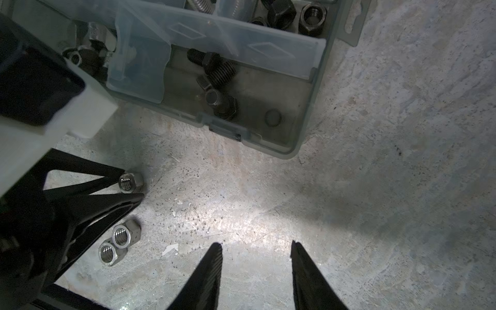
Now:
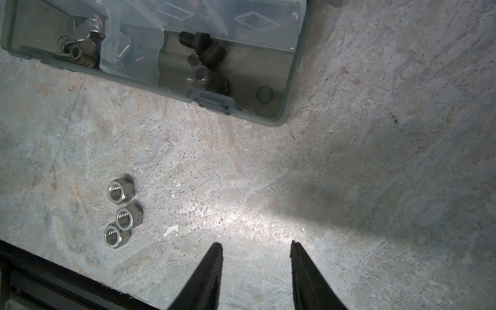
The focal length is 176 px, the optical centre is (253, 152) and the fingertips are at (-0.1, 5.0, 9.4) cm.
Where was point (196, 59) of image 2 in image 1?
[206, 79]
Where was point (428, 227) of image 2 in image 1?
[427, 257]
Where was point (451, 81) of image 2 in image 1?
[453, 119]
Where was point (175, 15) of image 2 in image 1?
[186, 34]
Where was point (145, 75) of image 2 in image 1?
[152, 92]
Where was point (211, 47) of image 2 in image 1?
[222, 68]
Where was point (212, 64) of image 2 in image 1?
[221, 84]
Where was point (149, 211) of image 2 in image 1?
[147, 228]
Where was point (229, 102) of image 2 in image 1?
[242, 131]
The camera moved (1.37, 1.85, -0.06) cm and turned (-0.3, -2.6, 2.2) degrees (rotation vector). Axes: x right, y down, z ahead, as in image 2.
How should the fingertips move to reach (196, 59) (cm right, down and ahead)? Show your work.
In image 1: (206, 79)
Lens distortion: small
Corrected for the turn = (206, 79) rotated by (0.3, 2.6, -2.2) degrees = (212, 80)
Parallax in y = 80 - 59 = 21 px
Pixels from centre = 80 - 152 = -72 px
Depth = (focal length * move down - pixels from centre * move ahead) / parallax = (176 * 1.85 - (-72) * (-0.06)) / 21 = (325.6 - 4.32) / 21 = 321.28 / 21 = 15.3 cm
Right of the camera ≈ -5.0 cm
Down from the camera ≈ -7.6 cm
Offset = (right, down, depth) - fingertips = (-5.0, -7.6, 15.3) - (-0.1, 5.0, 9.4) = (-4.9, -12.6, 5.9) cm
Between the fingers? no
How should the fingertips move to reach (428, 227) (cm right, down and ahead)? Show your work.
In image 1: (427, 257)
Lens distortion: small
Corrected for the turn = (427, 257) rotated by (0.3, 2.6, -2.2) degrees = (447, 254)
Parallax in y = 254 - 227 = 27 px
Pixels from centre = 254 - 152 = 102 px
Depth = (focal length * move down - pixels from centre * move ahead) / parallax = (176 * 1.85 - 102 * (-0.06)) / 27 = (325.6 - (-6.12)) / 27 = 331.72 / 27 = 12.3 cm
Right of the camera ≈ 12.3 cm
Down from the camera ≈ 4.9 cm
Offset = (right, down, depth) - fingertips = (12.3, 4.9, 12.3) - (-0.1, 5.0, 9.4) = (12.4, -0.1, 2.9) cm
Between the fingers? no
